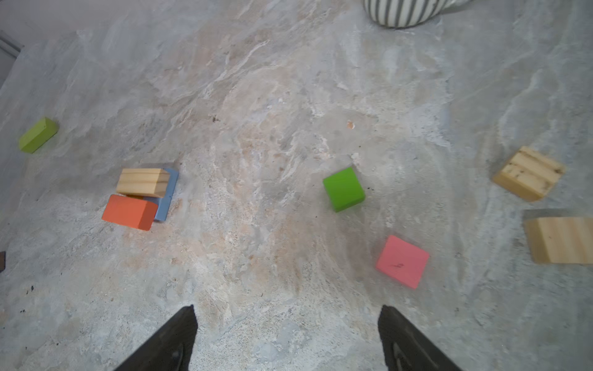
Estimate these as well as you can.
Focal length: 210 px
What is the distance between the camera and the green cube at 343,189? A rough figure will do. 194 millimeters
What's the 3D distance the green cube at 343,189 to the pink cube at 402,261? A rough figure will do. 73 millimeters
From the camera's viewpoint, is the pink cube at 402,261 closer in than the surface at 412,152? yes
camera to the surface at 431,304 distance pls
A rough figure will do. 166 millimeters
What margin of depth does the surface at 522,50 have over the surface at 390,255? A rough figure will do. 33 millimeters
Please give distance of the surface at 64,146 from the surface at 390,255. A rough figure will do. 512 millimeters
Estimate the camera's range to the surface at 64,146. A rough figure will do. 354 millimeters
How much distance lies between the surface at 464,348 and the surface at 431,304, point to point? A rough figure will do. 32 millimeters
